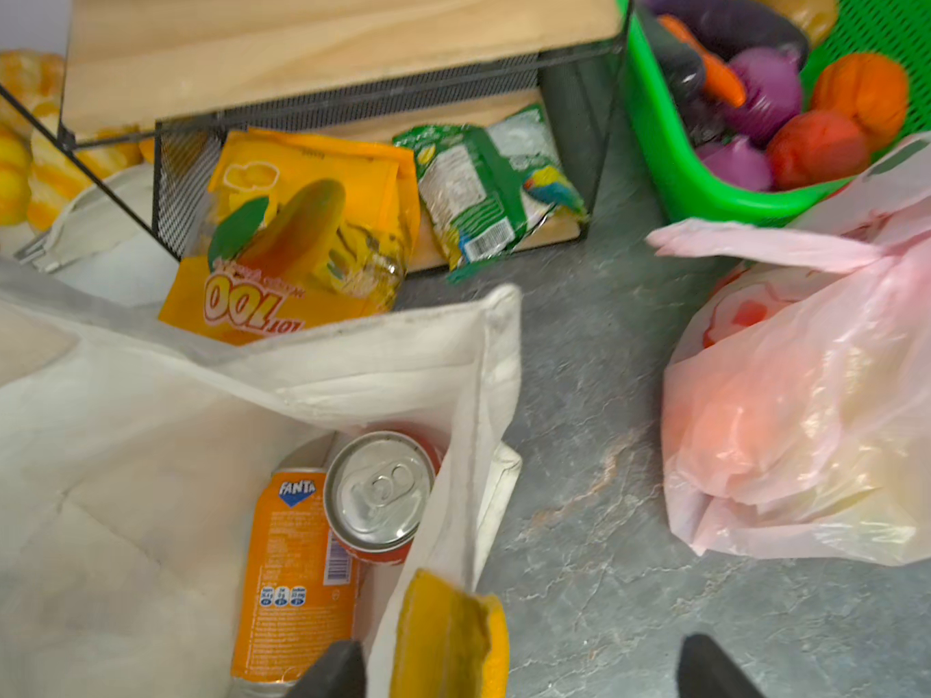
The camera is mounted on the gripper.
Which way do you tap the cream canvas tote at (59,532), left or right in this view, to close the gap between it and the orange soda can at (294,583)?
Right.
Suppose two grippers wait at opposite side edges of the image. Which one, left or right, has the shorter reach to the cream canvas tote at (59,532)?
Left.
In a right-to-left scan of the image, is the orange soda can at (294,583) met before or after the midpoint?
After.
